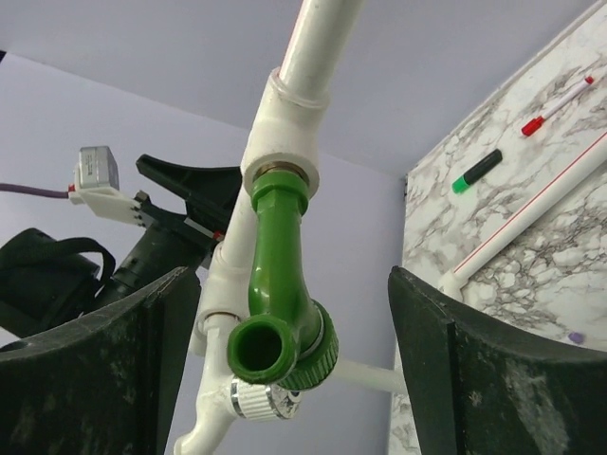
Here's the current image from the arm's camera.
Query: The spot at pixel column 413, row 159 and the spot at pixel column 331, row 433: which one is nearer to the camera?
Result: The spot at pixel column 331, row 433
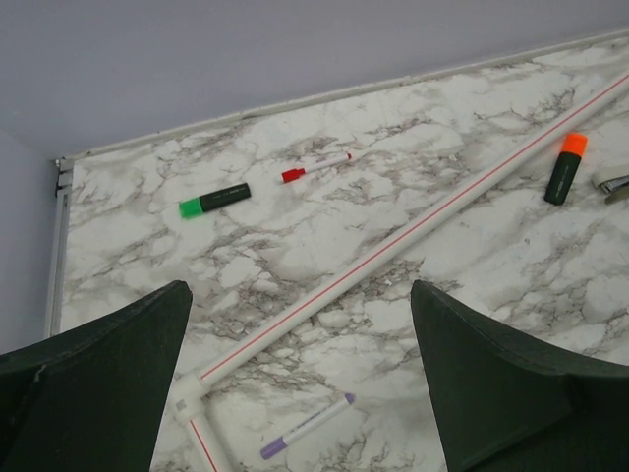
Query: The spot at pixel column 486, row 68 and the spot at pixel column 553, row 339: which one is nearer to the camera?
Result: The spot at pixel column 553, row 339
